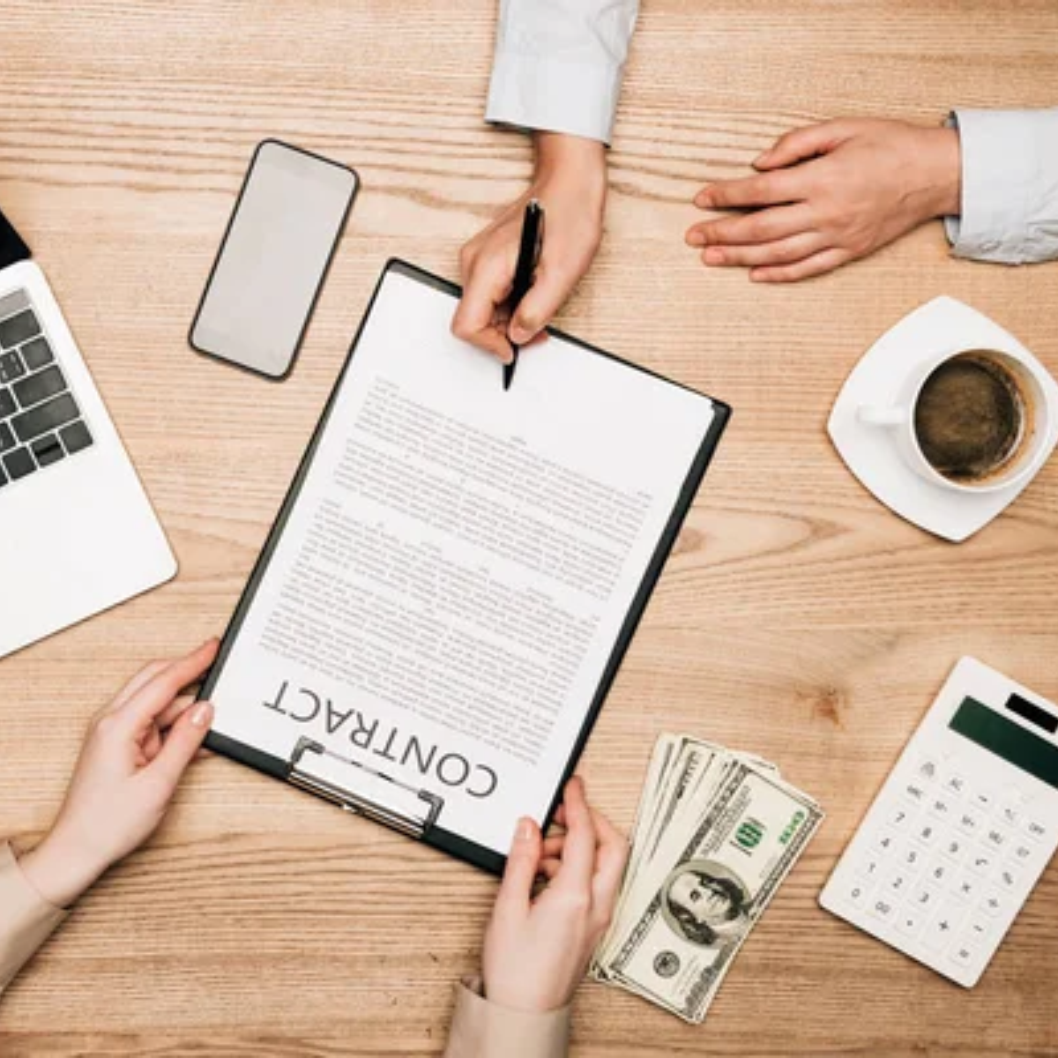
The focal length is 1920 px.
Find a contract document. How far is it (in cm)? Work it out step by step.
Pixel: (456, 575)
Edge pixels: (345, 802), (572, 342)
Apparent size = sqrt((572 - 345)^2 + (802 - 342)^2) = 513 px
True size: about 30.6 cm
Distance from the camera = focal length * true size / apparent size = 1920 * 30.6 / 513 = 114.5 cm
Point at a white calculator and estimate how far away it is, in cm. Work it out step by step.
Pixel: (966, 821)
Edge pixels: (892, 945), (1043, 699)
Apparent size = sqrt((1043 - 892)^2 + (945 - 699)^2) = 289 px
True size: about 17.3 cm
Distance from the camera = focal length * true size / apparent size = 1920 * 17.3 / 289 = 114.9 cm
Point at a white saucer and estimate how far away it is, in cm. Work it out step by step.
Pixel: (887, 390)
Edge pixels: (924, 527), (940, 297)
Apparent size = sqrt((940 - 924)^2 + (527 - 297)^2) = 231 px
True size: about 13.8 cm
Distance from the camera = focal length * true size / apparent size = 1920 * 13.8 / 231 = 114.7 cm
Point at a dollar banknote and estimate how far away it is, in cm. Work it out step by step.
Pixel: (702, 871)
Edge pixels: (646, 998), (749, 755)
Apparent size = sqrt((749 - 646)^2 + (998 - 755)^2) = 264 px
True size: about 15.9 cm
Distance from the camera = focal length * true size / apparent size = 1920 * 15.9 / 264 = 115.6 cm
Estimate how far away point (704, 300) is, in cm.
116.0
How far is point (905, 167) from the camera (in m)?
1.144
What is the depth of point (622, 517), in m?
1.149
